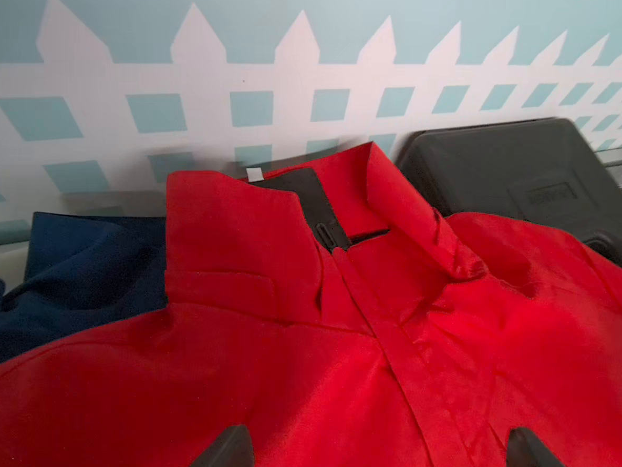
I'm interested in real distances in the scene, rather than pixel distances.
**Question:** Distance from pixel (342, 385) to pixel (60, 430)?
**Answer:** about 11.5 centimeters

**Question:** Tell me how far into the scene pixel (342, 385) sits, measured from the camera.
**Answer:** about 18.5 centimeters

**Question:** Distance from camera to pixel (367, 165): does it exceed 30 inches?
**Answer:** no

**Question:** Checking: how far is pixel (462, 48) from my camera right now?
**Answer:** about 27.6 centimeters

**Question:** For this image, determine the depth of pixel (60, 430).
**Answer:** about 15.0 centimeters

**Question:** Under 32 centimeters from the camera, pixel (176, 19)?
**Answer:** yes

